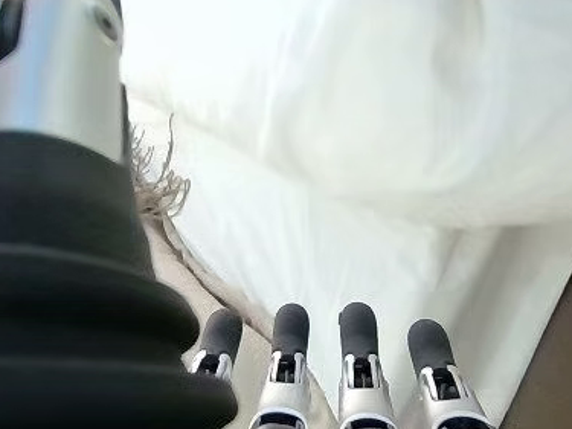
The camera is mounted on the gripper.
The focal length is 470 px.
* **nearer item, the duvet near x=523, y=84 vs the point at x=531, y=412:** the duvet near x=523, y=84
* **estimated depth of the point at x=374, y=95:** 27.8 cm
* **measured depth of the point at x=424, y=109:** 26.7 cm
